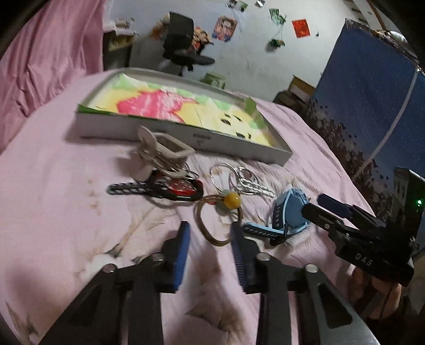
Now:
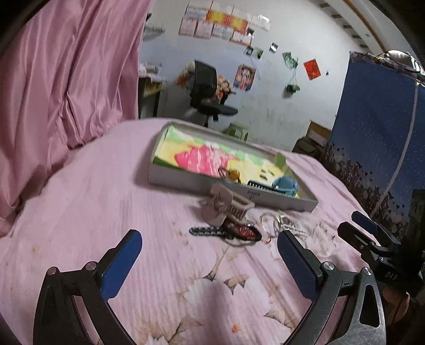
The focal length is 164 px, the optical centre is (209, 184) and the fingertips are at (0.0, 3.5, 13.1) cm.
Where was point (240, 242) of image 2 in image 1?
[172, 201]
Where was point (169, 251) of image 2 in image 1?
[74, 217]
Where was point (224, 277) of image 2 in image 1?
[135, 253]
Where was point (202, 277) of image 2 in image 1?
[103, 253]
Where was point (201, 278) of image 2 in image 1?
[101, 254]
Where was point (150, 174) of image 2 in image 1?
[79, 125]
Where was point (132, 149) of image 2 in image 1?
[75, 103]
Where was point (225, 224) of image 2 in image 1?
[153, 178]
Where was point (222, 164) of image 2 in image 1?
[175, 107]
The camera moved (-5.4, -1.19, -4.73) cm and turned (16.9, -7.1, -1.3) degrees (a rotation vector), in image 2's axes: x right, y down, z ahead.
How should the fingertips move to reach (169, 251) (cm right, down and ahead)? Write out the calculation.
Same point in image 1: (74, 217)
Lens distortion: too large to triangulate
Depth by eye ≈ 13.9 cm
Right of the camera ≈ -3.7 cm
Down from the camera ≈ 6.2 cm
Offset = (right, down, depth) - fingertips = (-3.7, 6.2, 13.9) - (0.0, 3.5, 13.1) = (-3.7, 2.7, 0.8) cm
Is that point where the fingertips would close? no
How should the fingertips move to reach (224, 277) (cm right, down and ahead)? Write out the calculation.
Same point in image 1: (135, 253)
Lens distortion: too large to triangulate
Depth by eye ≈ 13.1 cm
Right of the camera ≈ 1.4 cm
Down from the camera ≈ 8.4 cm
Offset = (right, down, depth) - fingertips = (1.4, 8.4, 13.1) - (0.0, 3.5, 13.1) = (1.4, 4.9, 0.0) cm
Is that point where the fingertips would close? no
